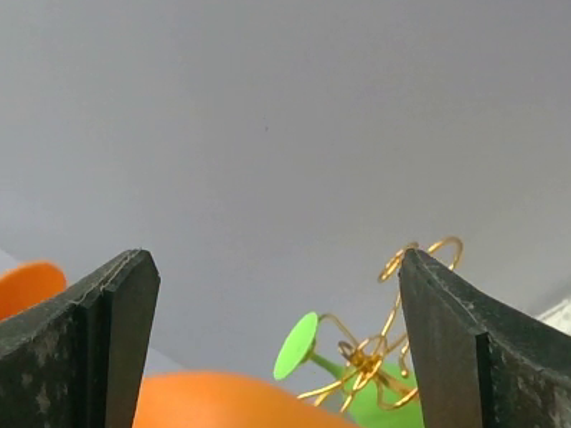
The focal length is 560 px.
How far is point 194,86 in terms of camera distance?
0.776m

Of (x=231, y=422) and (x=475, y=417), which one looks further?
(x=231, y=422)

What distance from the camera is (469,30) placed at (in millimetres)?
647

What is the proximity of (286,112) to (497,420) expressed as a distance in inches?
27.78

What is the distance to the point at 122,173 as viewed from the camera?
89.8 centimetres

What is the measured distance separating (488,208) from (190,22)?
0.474m

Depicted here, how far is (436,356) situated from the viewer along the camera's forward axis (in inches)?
4.37

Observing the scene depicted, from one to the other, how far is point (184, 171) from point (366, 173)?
280 millimetres

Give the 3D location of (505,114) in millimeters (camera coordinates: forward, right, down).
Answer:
(692, 276, -125)

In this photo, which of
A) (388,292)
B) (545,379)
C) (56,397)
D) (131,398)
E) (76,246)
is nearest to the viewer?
(545,379)

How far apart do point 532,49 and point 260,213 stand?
0.445m

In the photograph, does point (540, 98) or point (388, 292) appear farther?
point (388, 292)

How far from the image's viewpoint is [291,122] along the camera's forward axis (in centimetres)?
77.0

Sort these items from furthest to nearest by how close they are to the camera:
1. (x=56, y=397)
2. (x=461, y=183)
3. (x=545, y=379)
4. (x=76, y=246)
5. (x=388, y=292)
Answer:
(x=76, y=246) → (x=388, y=292) → (x=461, y=183) → (x=56, y=397) → (x=545, y=379)

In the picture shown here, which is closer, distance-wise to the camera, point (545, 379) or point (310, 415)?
point (545, 379)

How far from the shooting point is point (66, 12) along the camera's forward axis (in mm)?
759

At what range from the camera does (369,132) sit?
75.0cm

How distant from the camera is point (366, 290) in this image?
2.987ft

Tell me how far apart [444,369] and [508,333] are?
2.2cm

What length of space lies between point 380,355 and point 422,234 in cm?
39.6

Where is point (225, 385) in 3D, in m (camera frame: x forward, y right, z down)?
(0.220, -0.023, 0.066)

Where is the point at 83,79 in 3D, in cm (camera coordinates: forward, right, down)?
(81.5, -29.3, -19.6)

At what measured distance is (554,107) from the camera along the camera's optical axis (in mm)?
672
